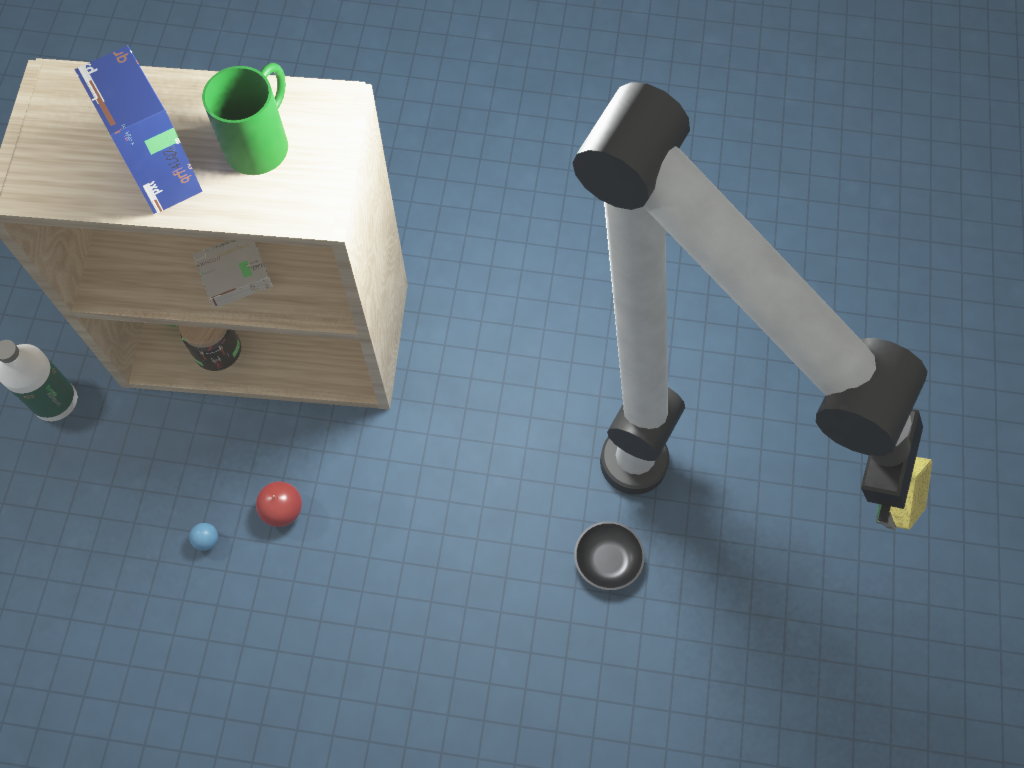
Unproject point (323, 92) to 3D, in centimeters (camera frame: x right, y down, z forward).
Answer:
(-22.5, -34.8, 134.9)

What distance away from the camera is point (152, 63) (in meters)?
1.992

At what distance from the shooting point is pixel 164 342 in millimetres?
1760

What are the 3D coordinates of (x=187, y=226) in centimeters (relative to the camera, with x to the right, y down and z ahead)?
(-36.7, -17.8, 127.6)

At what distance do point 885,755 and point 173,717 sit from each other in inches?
38.35

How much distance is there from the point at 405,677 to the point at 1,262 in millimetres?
948

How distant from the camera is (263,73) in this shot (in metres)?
1.252

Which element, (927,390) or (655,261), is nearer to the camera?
(655,261)

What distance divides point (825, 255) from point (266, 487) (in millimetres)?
959

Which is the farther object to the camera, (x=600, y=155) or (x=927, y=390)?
(x=927, y=390)

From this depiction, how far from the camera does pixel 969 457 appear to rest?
170.1 cm

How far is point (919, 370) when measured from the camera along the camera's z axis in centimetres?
105.2

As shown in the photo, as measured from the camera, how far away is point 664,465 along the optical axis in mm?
1660

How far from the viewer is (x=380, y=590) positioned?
162.3cm

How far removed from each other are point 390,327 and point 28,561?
625 millimetres

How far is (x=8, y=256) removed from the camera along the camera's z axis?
1.839 m

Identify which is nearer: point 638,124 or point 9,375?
point 638,124
